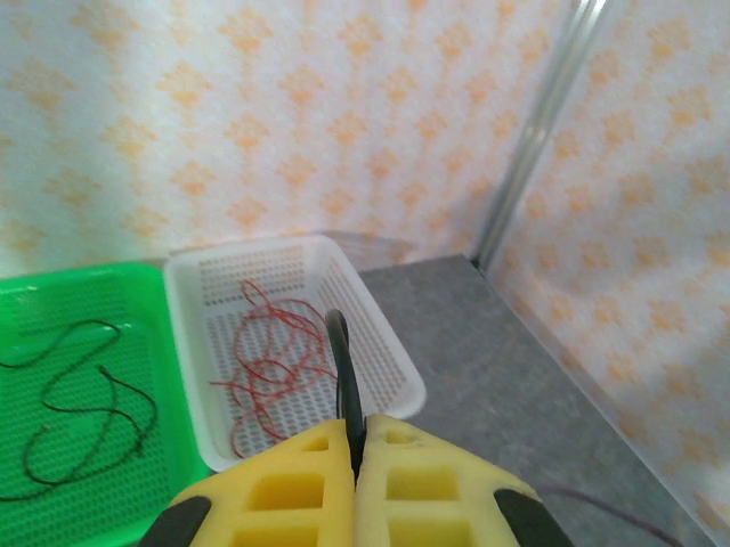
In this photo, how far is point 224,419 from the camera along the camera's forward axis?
57.5cm

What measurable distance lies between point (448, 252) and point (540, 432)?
0.400 meters

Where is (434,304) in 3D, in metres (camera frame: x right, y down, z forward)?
(0.135, 0.055, 0.813)

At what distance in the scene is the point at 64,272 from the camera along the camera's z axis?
0.602 meters

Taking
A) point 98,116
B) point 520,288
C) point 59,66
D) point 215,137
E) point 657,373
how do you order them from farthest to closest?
point 520,288 > point 657,373 > point 215,137 > point 98,116 > point 59,66

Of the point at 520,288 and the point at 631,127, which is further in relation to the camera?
the point at 520,288

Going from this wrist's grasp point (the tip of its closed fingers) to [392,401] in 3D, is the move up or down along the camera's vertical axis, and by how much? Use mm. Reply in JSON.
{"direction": "down", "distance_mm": 130}

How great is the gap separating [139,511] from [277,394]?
20.5 cm

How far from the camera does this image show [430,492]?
73mm

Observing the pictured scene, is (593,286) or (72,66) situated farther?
(593,286)

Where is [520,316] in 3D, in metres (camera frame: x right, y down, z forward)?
(0.326, 0.084, 0.906)

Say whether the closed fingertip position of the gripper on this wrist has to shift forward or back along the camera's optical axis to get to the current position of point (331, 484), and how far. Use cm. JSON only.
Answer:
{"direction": "back", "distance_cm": 2.7}

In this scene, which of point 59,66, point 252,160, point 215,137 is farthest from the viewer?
point 252,160

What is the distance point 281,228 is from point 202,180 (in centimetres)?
14.9

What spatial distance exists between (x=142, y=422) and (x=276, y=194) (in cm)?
35.7

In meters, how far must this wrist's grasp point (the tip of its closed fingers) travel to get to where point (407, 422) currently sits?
0.564

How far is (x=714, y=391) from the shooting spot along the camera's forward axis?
0.596 m

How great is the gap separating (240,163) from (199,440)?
1.174ft

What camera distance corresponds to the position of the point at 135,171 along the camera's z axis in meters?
0.561

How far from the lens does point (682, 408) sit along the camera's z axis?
2.093 feet

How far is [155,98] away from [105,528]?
18.70 inches

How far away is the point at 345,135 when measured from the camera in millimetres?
649

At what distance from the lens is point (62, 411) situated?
553 mm

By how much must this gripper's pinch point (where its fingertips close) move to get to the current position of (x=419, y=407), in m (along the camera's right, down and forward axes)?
(0.069, 0.121, 0.430)

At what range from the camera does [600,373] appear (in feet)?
2.480

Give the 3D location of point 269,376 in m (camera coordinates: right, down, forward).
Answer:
(-0.128, 0.145, 0.637)

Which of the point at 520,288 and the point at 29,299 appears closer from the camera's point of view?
the point at 29,299
